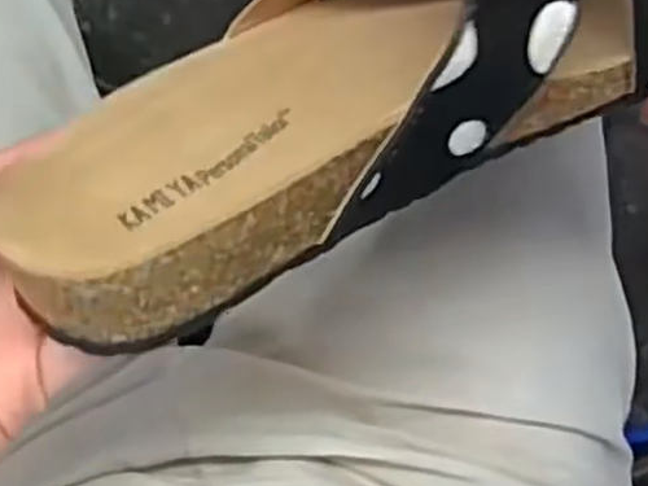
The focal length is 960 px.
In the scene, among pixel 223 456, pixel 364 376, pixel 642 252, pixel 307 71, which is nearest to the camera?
pixel 307 71

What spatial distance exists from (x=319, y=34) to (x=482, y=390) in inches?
7.54

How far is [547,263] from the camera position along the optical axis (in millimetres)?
415

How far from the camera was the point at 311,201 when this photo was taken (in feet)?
0.765

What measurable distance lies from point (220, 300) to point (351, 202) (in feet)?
0.133

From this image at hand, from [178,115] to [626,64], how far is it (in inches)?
4.87

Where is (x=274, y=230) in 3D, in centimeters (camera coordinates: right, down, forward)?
(-1.2, -0.3, 23.1)

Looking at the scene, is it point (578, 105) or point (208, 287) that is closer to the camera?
point (208, 287)

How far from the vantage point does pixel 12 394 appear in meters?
0.258

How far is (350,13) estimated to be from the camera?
29.2 cm

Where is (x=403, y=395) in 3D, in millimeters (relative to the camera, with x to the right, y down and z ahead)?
(35, 66, 421)

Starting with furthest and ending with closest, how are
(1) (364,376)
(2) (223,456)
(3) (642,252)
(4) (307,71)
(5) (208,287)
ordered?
1. (3) (642,252)
2. (1) (364,376)
3. (2) (223,456)
4. (4) (307,71)
5. (5) (208,287)

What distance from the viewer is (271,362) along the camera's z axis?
428mm

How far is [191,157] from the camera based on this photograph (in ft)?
0.854

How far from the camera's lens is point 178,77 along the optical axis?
0.909 feet

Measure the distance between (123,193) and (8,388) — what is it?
6.1cm

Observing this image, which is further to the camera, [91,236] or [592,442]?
[592,442]

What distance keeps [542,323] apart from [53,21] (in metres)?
0.253

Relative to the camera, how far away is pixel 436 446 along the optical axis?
1.321 feet

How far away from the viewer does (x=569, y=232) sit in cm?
41.8

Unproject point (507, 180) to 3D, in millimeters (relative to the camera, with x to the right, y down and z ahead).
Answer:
(78, -27, 413)

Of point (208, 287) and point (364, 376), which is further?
point (364, 376)

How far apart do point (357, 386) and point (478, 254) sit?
0.078 meters
